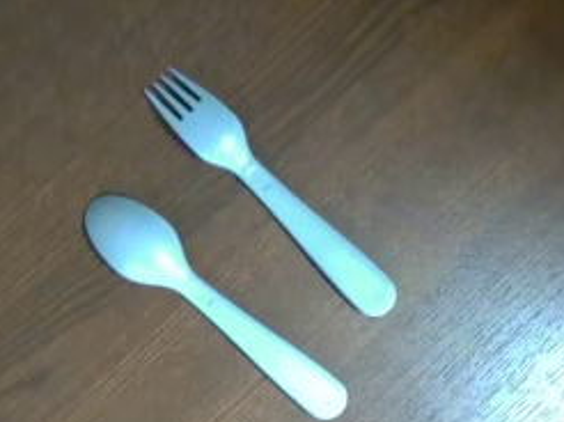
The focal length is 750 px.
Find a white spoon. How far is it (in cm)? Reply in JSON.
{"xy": [134, 237], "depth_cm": 35.3}
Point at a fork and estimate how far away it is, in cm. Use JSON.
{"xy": [191, 108], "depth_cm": 35.3}
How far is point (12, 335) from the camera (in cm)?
36.0
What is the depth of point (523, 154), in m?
0.380
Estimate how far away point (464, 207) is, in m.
0.380
